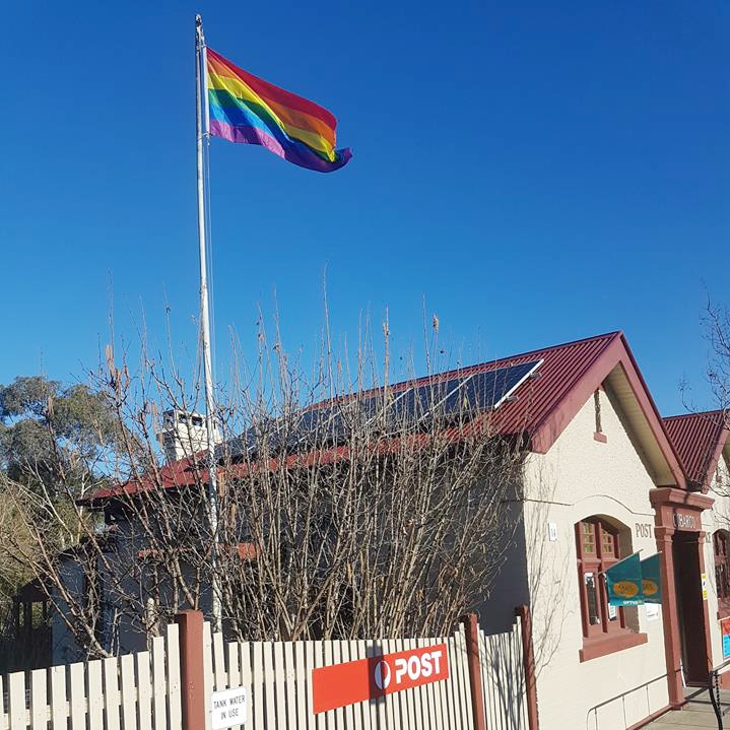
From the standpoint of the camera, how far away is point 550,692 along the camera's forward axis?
11211 millimetres

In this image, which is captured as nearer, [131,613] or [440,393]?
[131,613]

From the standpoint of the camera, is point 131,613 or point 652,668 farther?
point 652,668

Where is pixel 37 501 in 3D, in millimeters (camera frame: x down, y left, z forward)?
(1391, 3353, 8898)

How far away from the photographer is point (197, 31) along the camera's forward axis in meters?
9.83

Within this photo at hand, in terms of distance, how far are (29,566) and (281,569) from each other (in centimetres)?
236

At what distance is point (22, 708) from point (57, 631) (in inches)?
441

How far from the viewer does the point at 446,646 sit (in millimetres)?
8695

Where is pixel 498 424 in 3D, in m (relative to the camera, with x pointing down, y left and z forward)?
(0.80, -1.78, 11.64)

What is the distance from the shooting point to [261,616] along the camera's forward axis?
8.16m

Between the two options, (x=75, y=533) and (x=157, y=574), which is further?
(x=75, y=533)

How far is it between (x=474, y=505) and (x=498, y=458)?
0.69 m

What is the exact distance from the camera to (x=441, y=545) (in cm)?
1010

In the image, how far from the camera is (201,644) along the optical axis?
5969 millimetres

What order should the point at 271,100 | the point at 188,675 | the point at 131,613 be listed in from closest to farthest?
the point at 188,675, the point at 131,613, the point at 271,100

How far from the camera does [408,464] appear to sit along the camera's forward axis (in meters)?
9.59

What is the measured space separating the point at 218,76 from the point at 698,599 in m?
14.1

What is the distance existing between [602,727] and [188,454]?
25.3 feet

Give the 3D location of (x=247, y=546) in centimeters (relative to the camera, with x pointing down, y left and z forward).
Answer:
(177, 115, 847)

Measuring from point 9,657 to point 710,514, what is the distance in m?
15.3

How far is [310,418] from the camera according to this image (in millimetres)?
10281

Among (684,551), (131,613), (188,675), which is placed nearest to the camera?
(188,675)

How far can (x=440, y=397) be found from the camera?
11.3 m
